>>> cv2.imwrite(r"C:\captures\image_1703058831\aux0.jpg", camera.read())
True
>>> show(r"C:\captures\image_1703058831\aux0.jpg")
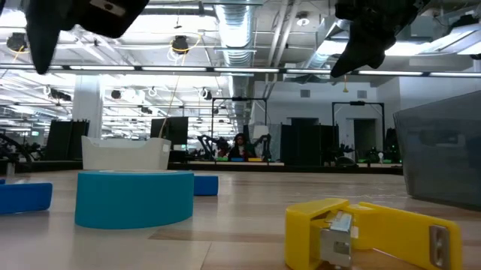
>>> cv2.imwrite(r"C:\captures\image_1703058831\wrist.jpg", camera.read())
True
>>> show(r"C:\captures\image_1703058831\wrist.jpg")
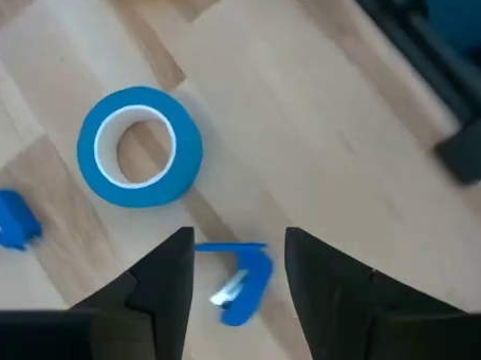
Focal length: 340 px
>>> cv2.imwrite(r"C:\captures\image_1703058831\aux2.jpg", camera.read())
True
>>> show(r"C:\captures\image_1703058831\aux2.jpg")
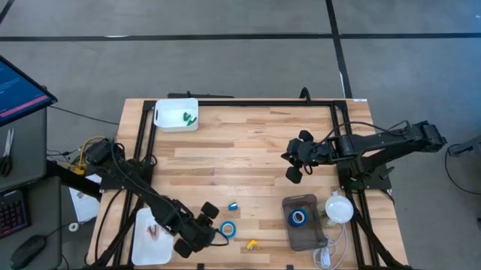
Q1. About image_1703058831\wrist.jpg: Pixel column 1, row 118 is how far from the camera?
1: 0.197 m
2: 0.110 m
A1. 1

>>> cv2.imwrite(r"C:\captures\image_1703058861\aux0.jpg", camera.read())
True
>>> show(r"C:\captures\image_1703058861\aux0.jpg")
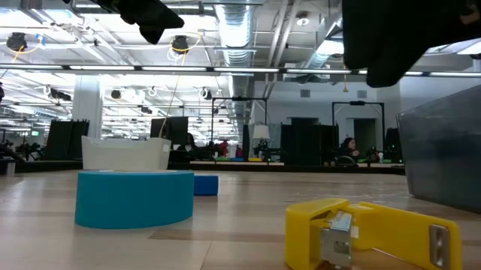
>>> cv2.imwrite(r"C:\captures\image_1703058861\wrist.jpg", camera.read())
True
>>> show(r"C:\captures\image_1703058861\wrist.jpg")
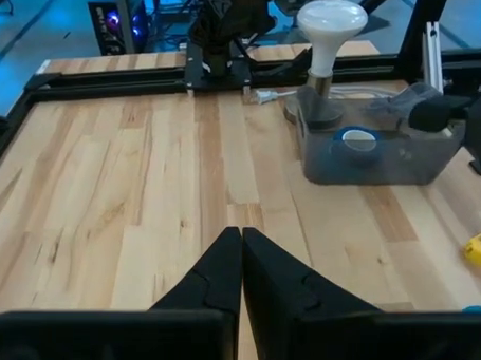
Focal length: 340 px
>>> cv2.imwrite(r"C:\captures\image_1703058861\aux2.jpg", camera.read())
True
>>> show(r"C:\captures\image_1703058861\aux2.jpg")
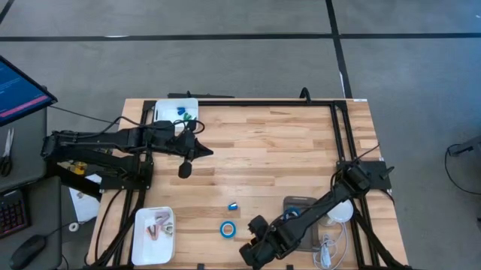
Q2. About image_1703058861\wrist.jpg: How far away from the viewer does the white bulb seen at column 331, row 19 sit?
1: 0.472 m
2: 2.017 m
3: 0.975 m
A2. 1

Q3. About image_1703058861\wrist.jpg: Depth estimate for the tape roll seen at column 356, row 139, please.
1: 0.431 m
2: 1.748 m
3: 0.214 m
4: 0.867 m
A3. 1

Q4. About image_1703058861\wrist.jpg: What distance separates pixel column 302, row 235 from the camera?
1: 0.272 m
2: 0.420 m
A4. 2

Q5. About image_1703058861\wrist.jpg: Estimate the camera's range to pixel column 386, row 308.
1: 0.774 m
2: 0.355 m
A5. 2

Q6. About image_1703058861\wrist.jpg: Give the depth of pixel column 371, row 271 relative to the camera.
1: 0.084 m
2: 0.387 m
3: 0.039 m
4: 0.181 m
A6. 2

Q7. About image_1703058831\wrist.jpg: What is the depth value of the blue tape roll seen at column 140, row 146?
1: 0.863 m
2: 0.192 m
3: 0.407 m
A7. 2

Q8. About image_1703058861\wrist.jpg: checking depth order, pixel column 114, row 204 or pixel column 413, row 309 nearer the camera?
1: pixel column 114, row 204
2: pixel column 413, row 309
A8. 2

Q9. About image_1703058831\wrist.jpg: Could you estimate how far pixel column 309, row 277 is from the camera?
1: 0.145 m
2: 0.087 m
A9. 2

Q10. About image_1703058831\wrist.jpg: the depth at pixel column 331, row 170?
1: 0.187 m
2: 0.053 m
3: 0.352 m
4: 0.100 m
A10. 1

